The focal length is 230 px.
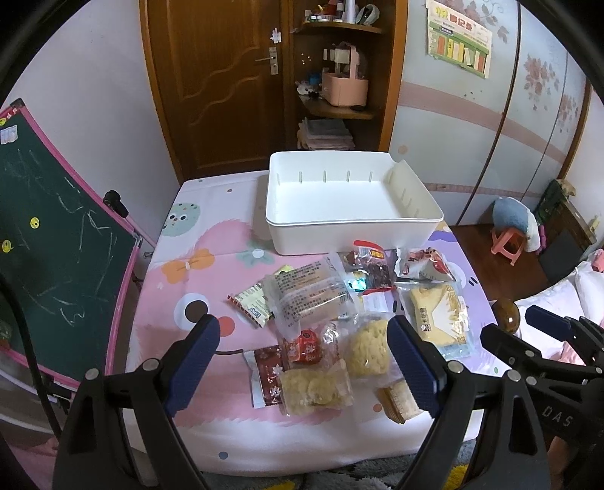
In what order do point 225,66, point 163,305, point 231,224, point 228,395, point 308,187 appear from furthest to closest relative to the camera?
point 225,66
point 308,187
point 231,224
point 163,305
point 228,395

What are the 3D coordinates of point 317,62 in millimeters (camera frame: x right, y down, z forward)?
(104, -1165, 1037)

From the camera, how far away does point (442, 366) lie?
6.6cm

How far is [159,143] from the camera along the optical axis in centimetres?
121.3

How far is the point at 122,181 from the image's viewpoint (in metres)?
0.86

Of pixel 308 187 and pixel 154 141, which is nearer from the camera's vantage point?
pixel 308 187

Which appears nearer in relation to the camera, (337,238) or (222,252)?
(337,238)

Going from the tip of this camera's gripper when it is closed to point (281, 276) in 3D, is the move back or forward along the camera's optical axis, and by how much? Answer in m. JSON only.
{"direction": "forward", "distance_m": 0.188}

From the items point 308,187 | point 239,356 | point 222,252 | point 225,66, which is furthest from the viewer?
point 225,66

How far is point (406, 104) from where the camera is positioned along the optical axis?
0.76 m

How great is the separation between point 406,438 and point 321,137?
4.294 feet

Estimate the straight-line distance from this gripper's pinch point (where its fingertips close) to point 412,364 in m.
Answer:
0.07

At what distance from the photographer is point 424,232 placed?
377 mm

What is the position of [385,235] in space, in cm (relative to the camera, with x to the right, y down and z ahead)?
(14.7, -3.5, 37.9)

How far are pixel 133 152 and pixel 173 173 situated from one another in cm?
55.6

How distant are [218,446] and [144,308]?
26.5cm

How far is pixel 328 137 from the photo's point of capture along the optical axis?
116.4 centimetres

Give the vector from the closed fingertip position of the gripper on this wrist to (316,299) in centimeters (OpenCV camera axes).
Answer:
(2.0, 2.1, 16.3)

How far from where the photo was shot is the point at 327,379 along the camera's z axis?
25.0 cm

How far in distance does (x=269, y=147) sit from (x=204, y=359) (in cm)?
163.8

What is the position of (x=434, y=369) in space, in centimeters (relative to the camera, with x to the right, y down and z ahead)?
(4.8, 4.0, 6.5)

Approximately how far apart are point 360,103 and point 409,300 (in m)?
0.96

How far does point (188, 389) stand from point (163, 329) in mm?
318

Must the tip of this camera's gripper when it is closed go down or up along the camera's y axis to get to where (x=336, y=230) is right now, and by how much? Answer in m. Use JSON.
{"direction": "up", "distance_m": 0.074}

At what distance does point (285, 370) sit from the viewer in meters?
0.28

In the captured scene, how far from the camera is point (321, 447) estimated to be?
0.22 metres
